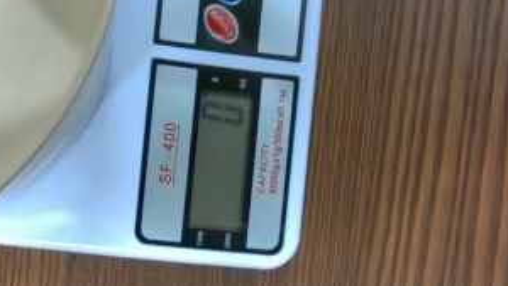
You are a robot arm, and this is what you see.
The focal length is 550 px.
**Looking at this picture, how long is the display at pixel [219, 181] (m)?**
0.051 metres

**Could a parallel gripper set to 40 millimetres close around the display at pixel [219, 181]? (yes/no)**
yes

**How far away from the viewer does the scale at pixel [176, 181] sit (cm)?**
20.3 centimetres

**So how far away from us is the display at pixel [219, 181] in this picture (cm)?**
20.4 centimetres

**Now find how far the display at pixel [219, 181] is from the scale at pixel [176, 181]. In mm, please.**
16 millimetres

